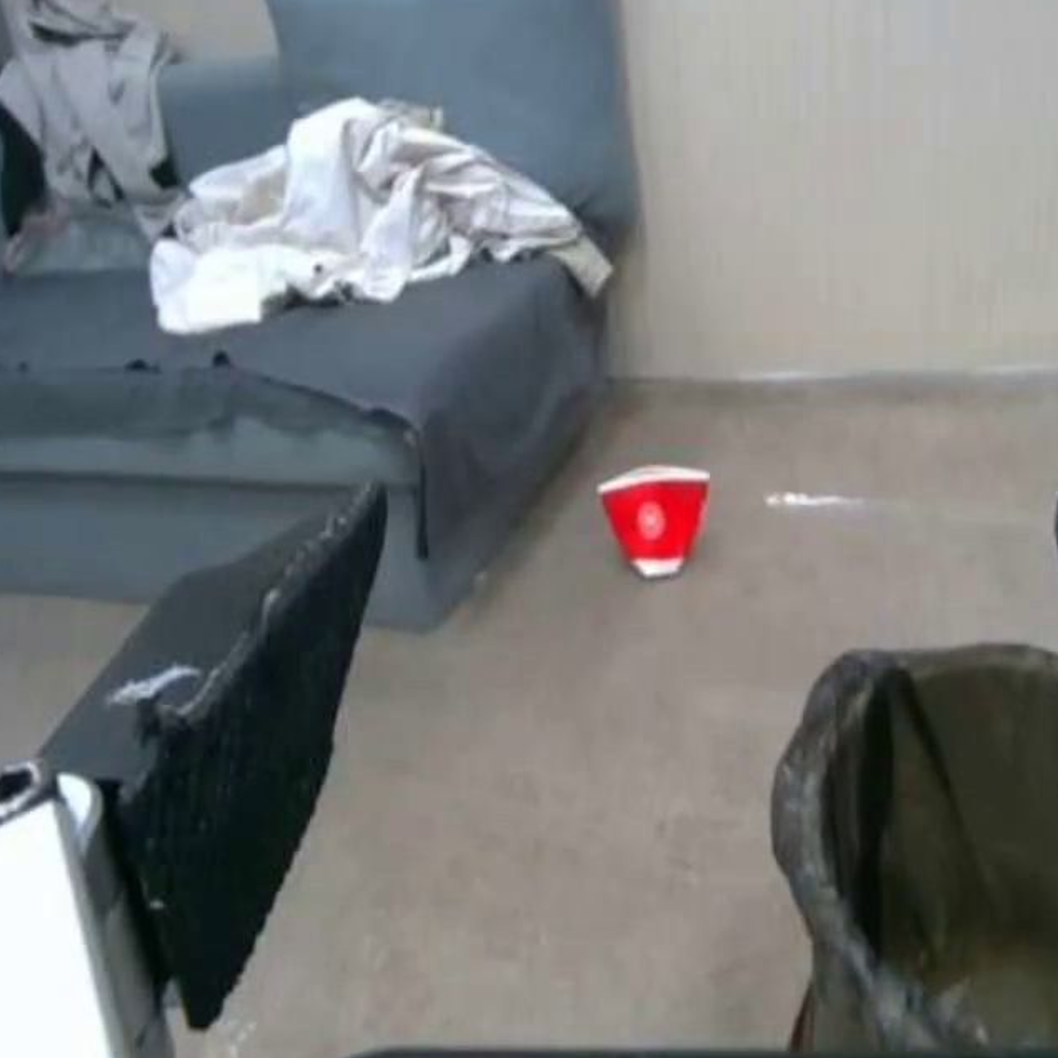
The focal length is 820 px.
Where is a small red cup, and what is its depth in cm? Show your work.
Location: (652, 519)
Opposite edges: (615, 537), (706, 501)
Span in pixels = sqrt((706 - 615)**2 + (537 - 501)**2) = 98 px
Physical span ~ 13.0 cm
Depth = focal length * physical span / span in pixels = 820 * 13.0 / 98 = 108.8 cm
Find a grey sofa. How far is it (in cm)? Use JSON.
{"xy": [165, 390], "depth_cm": 104.4}
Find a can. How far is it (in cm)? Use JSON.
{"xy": [997, 853], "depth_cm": 54.9}
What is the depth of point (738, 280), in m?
1.558
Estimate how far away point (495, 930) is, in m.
0.720
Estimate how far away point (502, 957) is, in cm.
69.9
